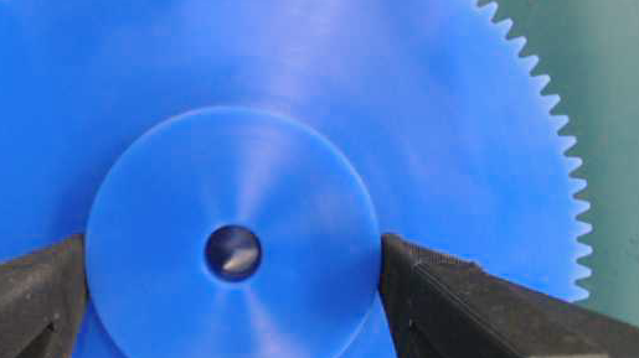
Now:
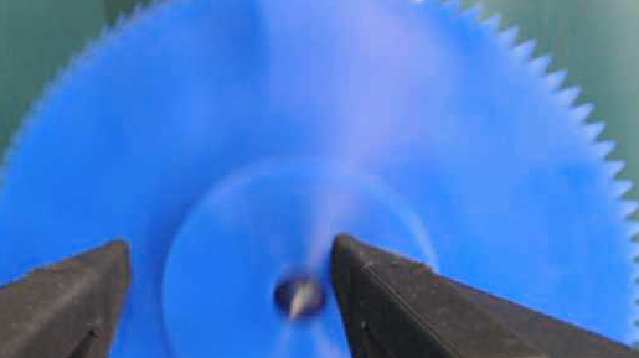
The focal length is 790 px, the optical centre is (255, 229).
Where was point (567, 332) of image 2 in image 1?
on the gripper
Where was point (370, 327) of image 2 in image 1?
on the gripper
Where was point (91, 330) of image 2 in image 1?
on the gripper
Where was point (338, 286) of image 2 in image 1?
moved
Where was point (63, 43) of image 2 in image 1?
out of view
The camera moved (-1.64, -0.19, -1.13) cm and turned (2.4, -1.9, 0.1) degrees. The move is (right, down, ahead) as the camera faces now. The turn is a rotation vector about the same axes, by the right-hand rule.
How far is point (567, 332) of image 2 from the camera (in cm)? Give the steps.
Match in image 1: it moves with the camera, so can't triangulate
Depth ≈ 10.5 cm
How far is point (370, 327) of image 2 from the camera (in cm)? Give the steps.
Match in image 1: it moves with the camera, so can't triangulate
Depth ≈ 14.2 cm
